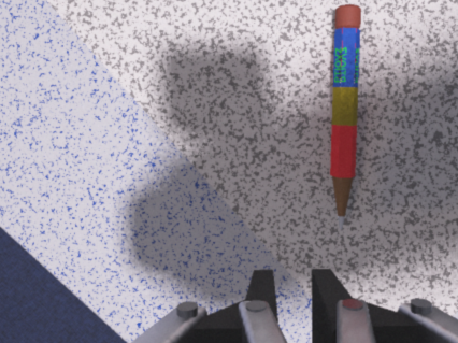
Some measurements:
1. In a straight line, how far is point (126, 74) from the fingertips? In mm, please.
123 mm
2. tcp to the pencil at (345, 103) along the approach axis, how far
In mm, please.
51 mm
3. To center the pencil at (345, 103) on the gripper's axis, what sideways and vertical motion is required? In mm, please.
27 mm to the right, then 63 mm up
